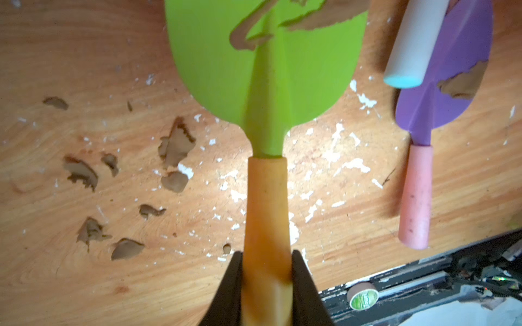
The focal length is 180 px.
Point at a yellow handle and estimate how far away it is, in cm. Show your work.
Position in the image: (267, 255)
Endpoints: (244, 241), (289, 241)
Apparent size = 289 - 244 = 45 px
Actual size ≈ 1.7 cm
Distance from the camera = focal length × actual size / apparent size = 180 × 1.7 / 45 = 6.8 cm
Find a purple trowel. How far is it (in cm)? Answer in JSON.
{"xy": [426, 109], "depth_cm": 17.0}
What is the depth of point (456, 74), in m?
0.160
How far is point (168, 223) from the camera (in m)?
0.190
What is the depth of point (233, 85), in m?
0.075
